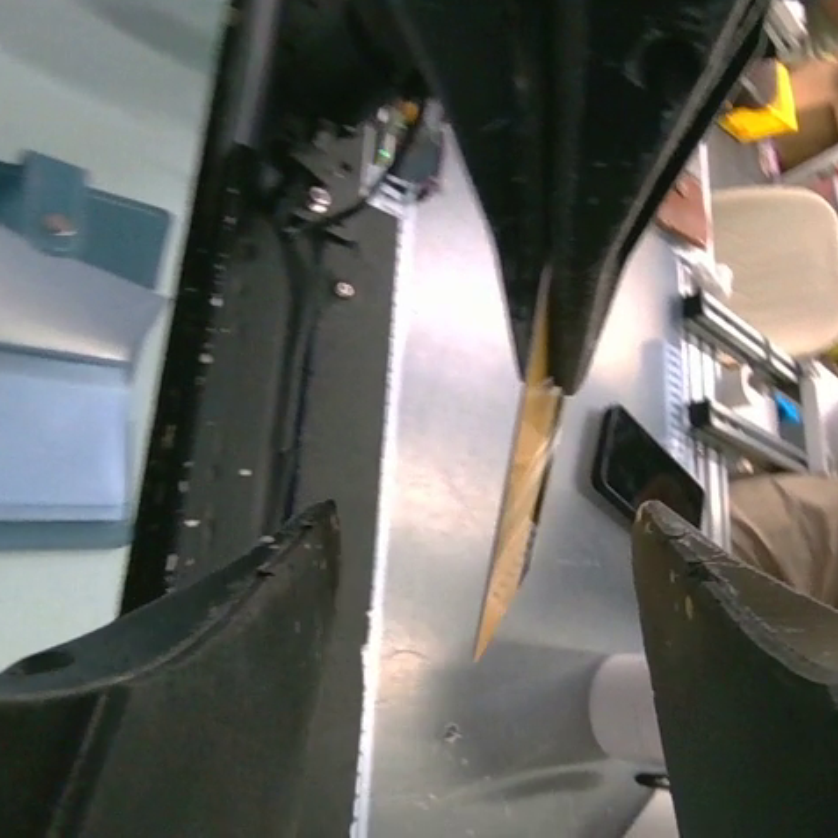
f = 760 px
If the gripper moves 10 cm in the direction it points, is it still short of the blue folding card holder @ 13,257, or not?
yes
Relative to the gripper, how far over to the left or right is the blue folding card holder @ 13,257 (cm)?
left 18.2 cm
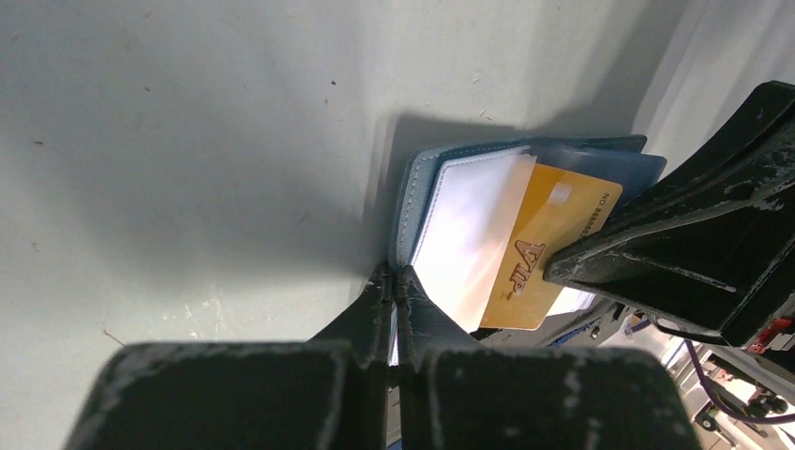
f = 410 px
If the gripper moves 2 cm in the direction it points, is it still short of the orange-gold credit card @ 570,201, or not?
yes
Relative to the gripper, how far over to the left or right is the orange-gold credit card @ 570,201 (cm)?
right 7.5 cm
